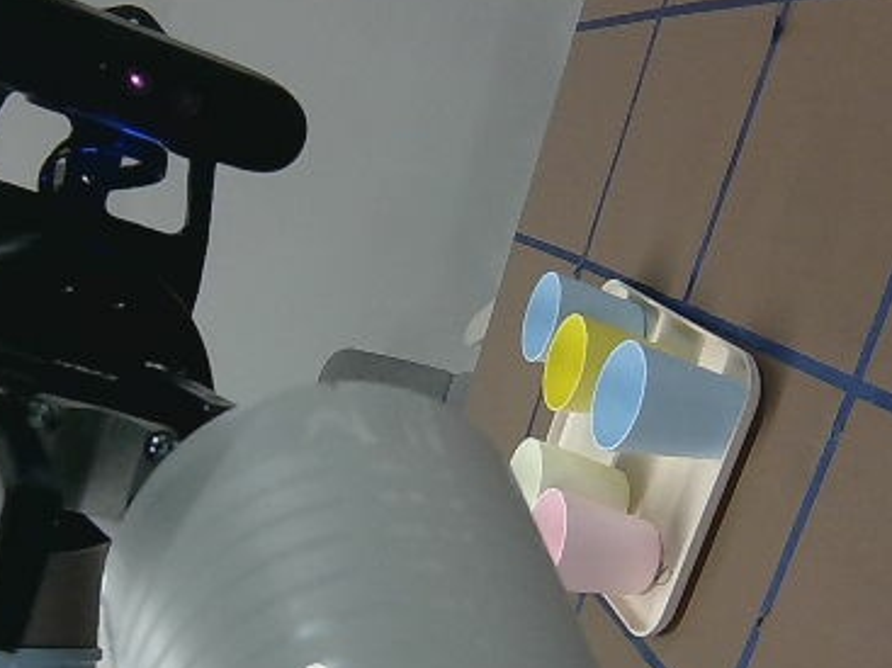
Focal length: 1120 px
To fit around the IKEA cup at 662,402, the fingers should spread 6.3 centimeters.
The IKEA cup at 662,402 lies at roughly 74.3 centimeters from the camera.
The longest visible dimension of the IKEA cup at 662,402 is 9.8 centimeters.
